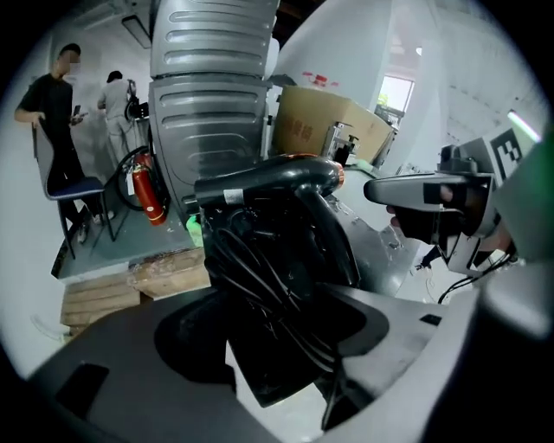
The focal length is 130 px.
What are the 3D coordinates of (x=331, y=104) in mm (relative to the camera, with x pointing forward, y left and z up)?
(443, -246, 526)

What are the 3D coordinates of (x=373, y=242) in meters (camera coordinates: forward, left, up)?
(0.198, -0.171, -0.037)

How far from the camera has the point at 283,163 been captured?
16.2 centimetres

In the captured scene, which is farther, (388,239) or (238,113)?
(238,113)

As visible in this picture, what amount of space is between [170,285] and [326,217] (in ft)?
3.143

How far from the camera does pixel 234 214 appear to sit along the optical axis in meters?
0.190

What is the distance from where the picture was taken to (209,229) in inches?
6.56

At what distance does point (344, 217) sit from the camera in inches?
9.36

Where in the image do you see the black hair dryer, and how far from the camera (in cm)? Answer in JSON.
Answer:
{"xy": [278, 176], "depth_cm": 16.0}

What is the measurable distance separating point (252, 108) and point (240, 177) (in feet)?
1.842

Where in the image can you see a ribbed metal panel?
(208, 86)

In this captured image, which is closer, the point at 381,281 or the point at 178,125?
the point at 381,281

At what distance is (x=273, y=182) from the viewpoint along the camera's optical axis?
162 mm

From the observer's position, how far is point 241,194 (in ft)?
0.573

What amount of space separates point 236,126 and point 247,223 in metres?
0.572

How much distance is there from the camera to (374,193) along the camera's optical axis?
115 millimetres

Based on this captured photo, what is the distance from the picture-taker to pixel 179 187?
22.51 inches

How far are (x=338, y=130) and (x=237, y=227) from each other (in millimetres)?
538

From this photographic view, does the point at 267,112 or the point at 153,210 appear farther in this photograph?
the point at 153,210
